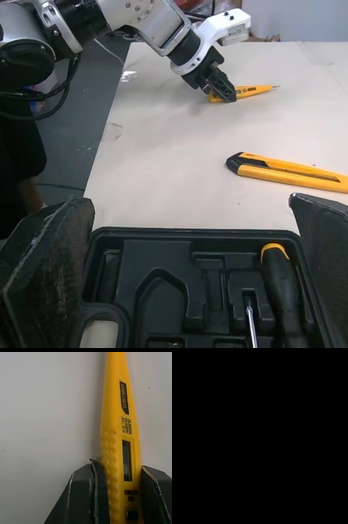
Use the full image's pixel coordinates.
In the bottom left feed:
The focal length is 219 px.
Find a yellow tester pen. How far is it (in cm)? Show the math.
Pixel: (117, 402)
Opposite edges: (101, 456), (140, 453)
Span in the image = sqrt((140 - 101)^2 + (456 - 453)^2) = 39 px
Physical span ≈ 1.7 cm
Depth = focal length * physical span / span in the image = 219 * 1.7 / 39 = 9.5 cm
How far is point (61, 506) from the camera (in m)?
0.065
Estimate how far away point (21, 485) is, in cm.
9.3
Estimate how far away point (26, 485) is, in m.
0.092
